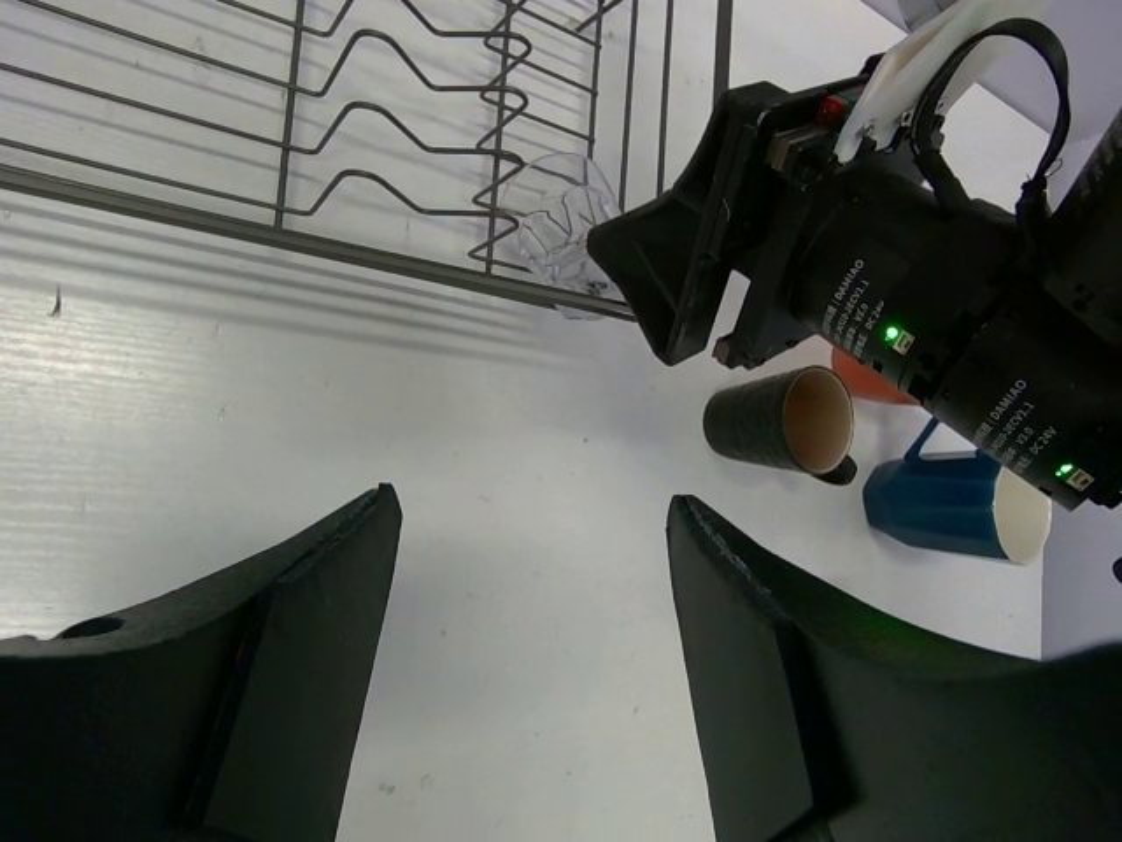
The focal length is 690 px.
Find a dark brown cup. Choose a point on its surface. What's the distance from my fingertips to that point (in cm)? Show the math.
Where the fingertips would meet: pixel (531, 507), depth: about 14.9 cm
Dark brown cup: pixel (784, 421), depth: about 41.3 cm
Ahead = object depth - fingertip depth = 41.3 - 14.9 = 26.4 cm
Right of the fingertips: about 14.2 cm
Down from the fingertips: about -2.0 cm
Distance = sqrt(ahead^2 + right^2 + down^2) = sqrt(26.4^2 + 14.2^2 + (-2.0)^2) = 30.0 cm
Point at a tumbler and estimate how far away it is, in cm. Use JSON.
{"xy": [558, 220], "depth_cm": 42.1}
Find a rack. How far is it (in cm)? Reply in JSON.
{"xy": [176, 209], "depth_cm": 30.5}
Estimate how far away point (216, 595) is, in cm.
8.7
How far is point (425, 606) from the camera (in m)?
0.374
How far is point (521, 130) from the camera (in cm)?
41.3
